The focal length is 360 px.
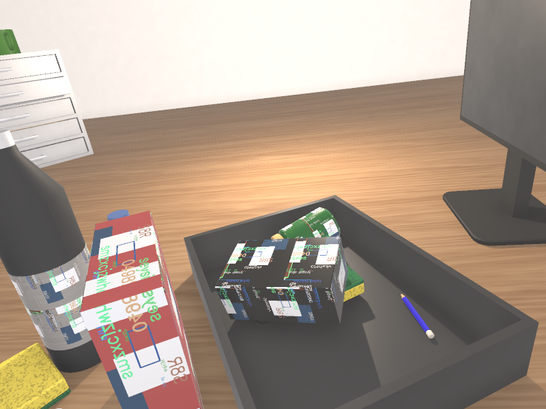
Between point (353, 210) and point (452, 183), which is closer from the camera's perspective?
point (353, 210)

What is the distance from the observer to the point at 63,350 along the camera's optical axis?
46.1 cm

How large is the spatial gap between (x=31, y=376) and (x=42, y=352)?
4.1 cm

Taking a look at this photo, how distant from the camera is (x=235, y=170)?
45.83 inches

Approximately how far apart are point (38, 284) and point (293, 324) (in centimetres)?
32.1

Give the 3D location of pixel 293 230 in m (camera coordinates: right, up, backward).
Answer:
(0.035, -0.043, -0.610)

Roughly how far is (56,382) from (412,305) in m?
0.47

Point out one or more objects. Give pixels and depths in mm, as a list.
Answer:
- pencil (418, 317): 478 mm
- box (138, 317): 281 mm

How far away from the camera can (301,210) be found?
0.68m

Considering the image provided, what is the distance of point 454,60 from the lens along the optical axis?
2.39 meters

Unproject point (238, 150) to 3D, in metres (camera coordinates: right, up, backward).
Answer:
(-0.132, 0.208, -1.387)

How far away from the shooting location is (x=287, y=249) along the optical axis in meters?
0.51

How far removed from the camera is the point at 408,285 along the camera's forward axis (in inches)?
21.33

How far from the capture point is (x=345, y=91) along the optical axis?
2.42m

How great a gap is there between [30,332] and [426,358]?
57.4 cm

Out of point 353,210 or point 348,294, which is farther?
point 353,210

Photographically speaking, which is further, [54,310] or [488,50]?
[488,50]

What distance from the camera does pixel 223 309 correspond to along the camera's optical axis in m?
0.55
